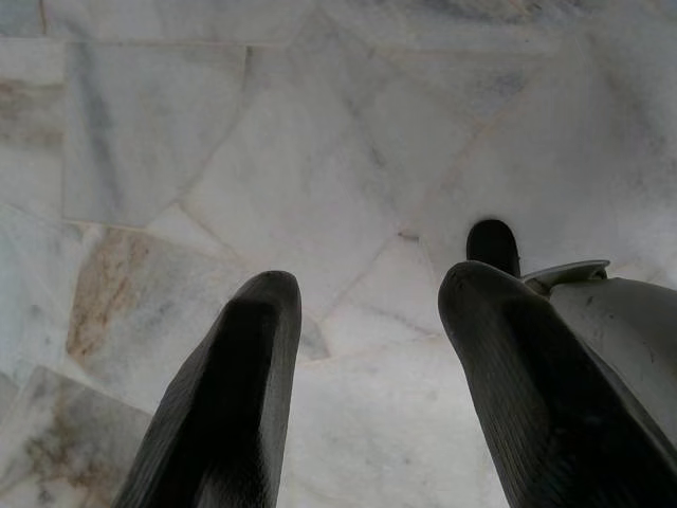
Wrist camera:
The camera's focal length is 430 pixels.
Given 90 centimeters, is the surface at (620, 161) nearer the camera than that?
yep
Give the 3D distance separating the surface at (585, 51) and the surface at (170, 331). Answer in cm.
Roughly 80.7 centimeters.
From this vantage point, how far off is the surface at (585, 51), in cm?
Around 60.1 centimeters.
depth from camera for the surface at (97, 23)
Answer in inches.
It's roughly 31.7 inches from the lens.
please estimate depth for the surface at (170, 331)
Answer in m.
About 0.777 meters from the camera.
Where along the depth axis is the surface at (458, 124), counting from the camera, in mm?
Estimated at 634 millimeters.
